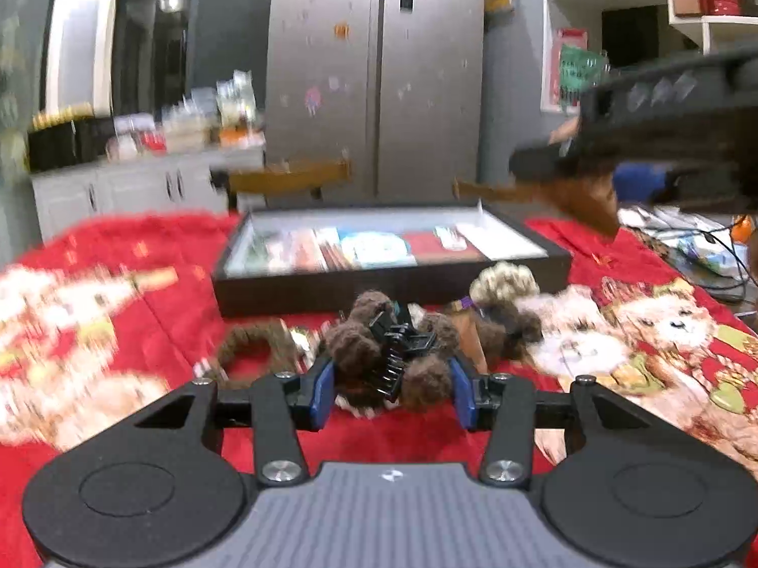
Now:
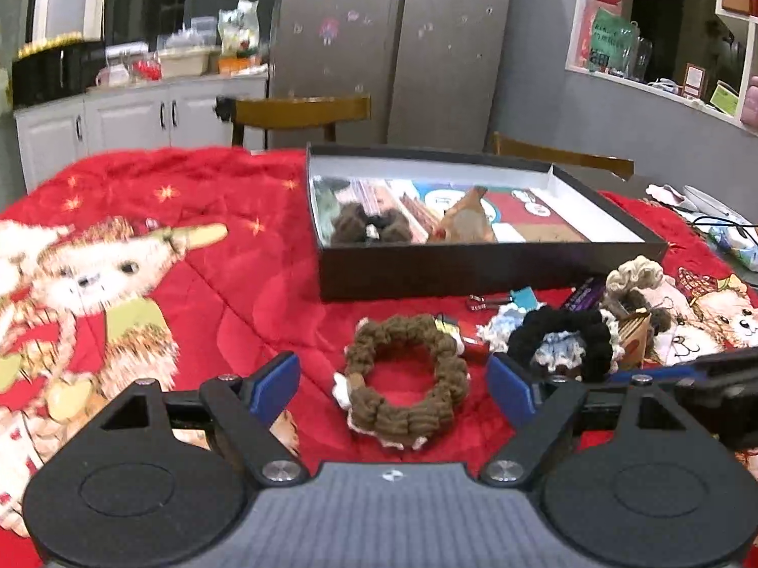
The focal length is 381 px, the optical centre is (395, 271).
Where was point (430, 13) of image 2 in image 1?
[407, 73]
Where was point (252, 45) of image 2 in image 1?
[248, 116]
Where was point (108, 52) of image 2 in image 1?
[116, 123]
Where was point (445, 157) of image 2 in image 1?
[370, 206]
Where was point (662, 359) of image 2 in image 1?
[539, 364]
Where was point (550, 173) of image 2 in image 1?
[480, 208]
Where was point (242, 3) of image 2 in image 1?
[236, 74]
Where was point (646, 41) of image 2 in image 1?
[615, 69]
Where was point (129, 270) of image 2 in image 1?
[102, 300]
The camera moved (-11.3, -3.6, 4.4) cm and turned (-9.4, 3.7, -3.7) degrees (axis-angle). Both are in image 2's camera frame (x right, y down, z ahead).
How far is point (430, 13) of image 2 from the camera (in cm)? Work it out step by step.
In image 1: (407, 73)
Lens distortion: too large to triangulate
Estimated depth ~ 121.2 cm
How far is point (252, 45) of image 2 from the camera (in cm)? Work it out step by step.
In image 1: (248, 116)
Lens distortion: too large to triangulate
Estimated depth ~ 149.2 cm
